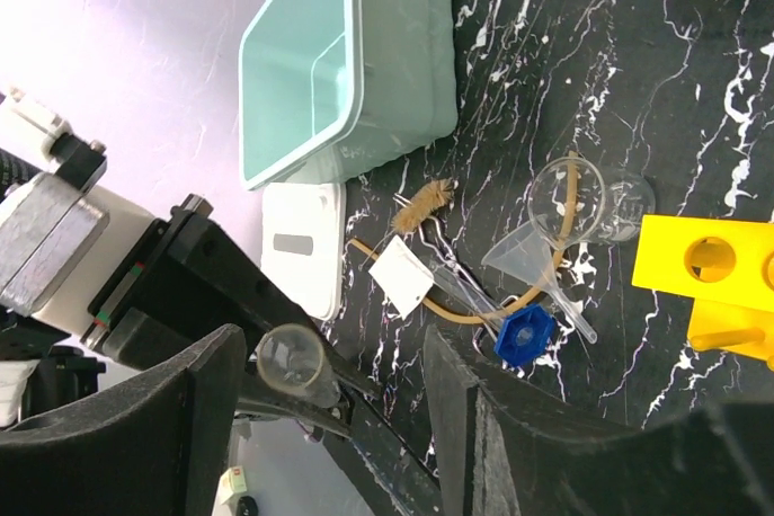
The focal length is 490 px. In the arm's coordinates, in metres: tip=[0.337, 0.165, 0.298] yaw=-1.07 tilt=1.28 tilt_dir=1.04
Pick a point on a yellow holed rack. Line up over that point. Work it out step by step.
Yellow holed rack: pixel (752, 267)
Going straight down, the gripper lands at: (726, 322)
Gap right in the image ≈ 0.041 m
Gap up in the image ≈ 0.025 m
Image right, in the arm's axes = (cos(yaw), sin(yaw)) = (cos(-1.07), sin(-1.07)) = (0.480, -0.877)
Image up, in the arm's axes = (-sin(yaw), cos(yaw)) = (0.877, 0.480)
Move = gap right × image right + gap up × image up = 0.041 × (0.480, -0.877) + 0.025 × (0.877, 0.480) = (0.042, -0.024) m
Target = tip + move = (0.337, 0.165) + (0.042, -0.024) = (0.379, 0.141) m
Length of the move = √(0.042² + (-0.024)²) = 0.048 m
Lined up before moving (within 0.02 m)? 0.048 ≥ 0.02, so no
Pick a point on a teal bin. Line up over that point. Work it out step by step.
Teal bin: pixel (354, 79)
Going straight down, the gripper lands at: (726, 322)
Gap right in the image ≈ -0.198 m
Gap up in the image ≈ 0.200 m
Image right, in the arm's axes = (cos(yaw), sin(yaw)) = (cos(-1.07), sin(-1.07)) = (0.480, -0.877)
Image up, in the arm's axes = (-sin(yaw), cos(yaw)) = (0.877, 0.480)
Move = gap right × image right + gap up × image up = -0.198 × (0.480, -0.877) + 0.200 × (0.877, 0.480) = (0.080, 0.270) m
Target = tip + move = (0.337, 0.165) + (0.080, 0.270) = (0.417, 0.435) m
Length of the move = √(0.080² + 0.270²) = 0.282 m
Lined up before moving (within 0.02 m)? 0.282 ≥ 0.02, so no
